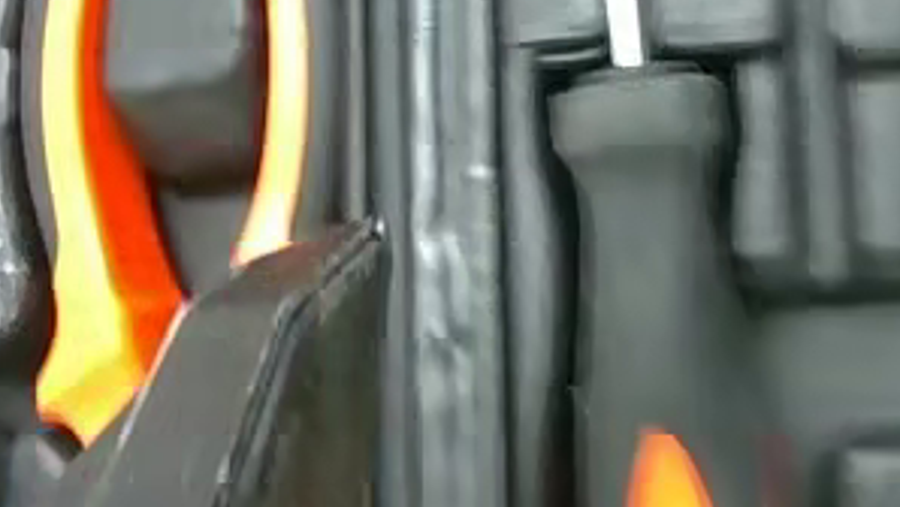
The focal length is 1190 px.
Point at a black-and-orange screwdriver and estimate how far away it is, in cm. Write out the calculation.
Position in the image: (662, 493)
Edges: (557, 143), (726, 130)
Apparent size = √((726 − 557)² + (143 − 130)²) = 169 px
Actual size ≈ 1.9 cm
Distance from the camera = focal length × actual size ÷ apparent size = 1190 × 1.9 ÷ 169 = 13.4 cm
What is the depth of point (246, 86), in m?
0.145
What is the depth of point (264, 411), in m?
0.069
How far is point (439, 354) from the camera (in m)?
0.131
